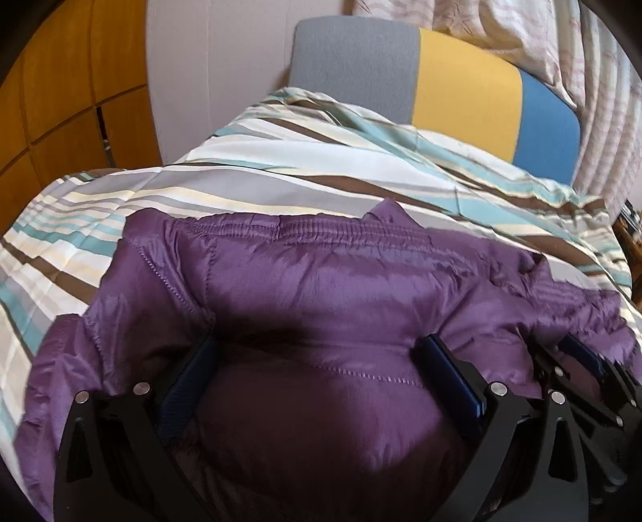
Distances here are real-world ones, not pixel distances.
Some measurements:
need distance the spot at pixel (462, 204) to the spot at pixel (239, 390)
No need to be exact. 0.33 meters
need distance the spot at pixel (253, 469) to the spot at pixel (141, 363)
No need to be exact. 0.06 meters
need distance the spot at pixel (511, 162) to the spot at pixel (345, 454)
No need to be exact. 0.87 meters
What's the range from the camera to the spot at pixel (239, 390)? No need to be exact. 0.08 meters
